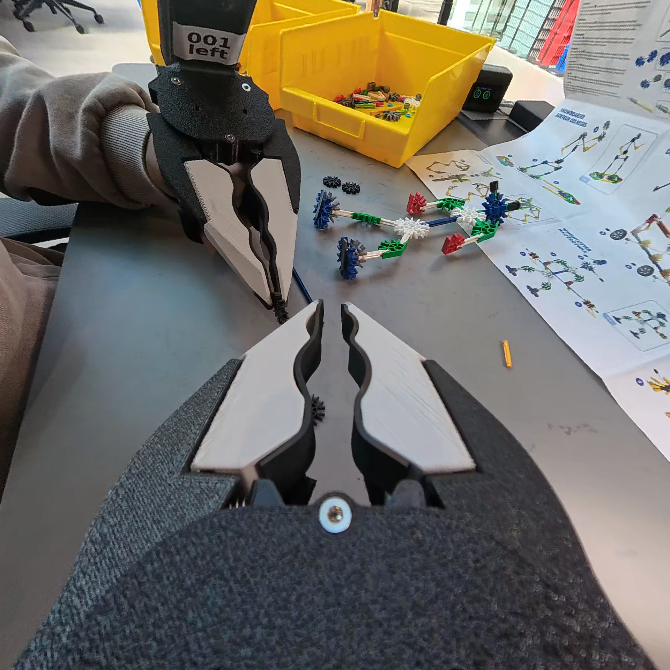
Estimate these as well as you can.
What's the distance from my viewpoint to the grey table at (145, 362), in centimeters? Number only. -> 20.5
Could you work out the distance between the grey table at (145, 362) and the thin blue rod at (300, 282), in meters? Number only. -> 0.137
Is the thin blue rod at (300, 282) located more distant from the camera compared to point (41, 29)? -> no
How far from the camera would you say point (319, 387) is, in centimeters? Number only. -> 20.8
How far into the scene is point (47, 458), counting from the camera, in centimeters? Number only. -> 16.6
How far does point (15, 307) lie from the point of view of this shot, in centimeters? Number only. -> 18.3
